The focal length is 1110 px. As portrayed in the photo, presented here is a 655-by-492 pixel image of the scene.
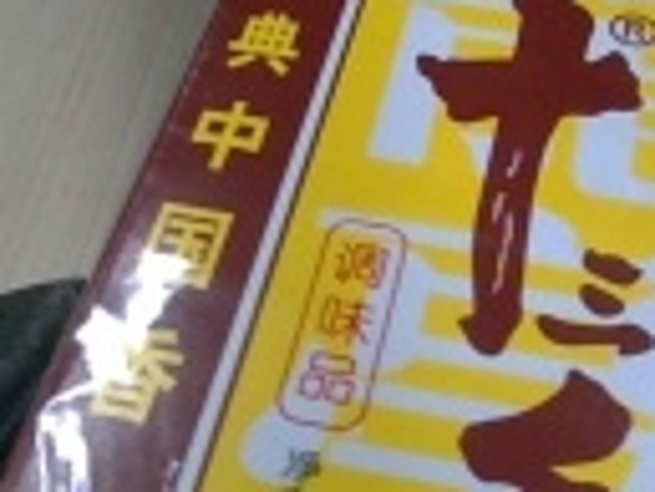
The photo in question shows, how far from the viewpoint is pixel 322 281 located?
72 millimetres

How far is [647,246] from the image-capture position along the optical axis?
7.2 cm

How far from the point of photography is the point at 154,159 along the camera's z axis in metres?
0.079

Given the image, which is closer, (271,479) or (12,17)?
(271,479)

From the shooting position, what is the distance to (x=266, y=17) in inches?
3.41

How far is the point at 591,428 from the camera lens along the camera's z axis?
0.211 feet

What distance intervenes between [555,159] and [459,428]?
0.023 m

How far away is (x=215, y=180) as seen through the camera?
0.253 feet

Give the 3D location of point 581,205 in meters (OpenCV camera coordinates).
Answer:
(0.017, -0.003, 0.075)

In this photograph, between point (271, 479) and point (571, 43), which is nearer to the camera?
point (271, 479)

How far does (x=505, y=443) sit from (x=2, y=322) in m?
0.039

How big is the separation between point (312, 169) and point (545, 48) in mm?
21

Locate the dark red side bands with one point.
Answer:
(73, 484)

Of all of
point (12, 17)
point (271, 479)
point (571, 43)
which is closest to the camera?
point (271, 479)

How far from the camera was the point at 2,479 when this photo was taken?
0.213 ft

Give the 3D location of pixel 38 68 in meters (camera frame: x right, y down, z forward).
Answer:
(-0.047, -0.029, 0.185)

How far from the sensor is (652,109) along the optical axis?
0.264ft
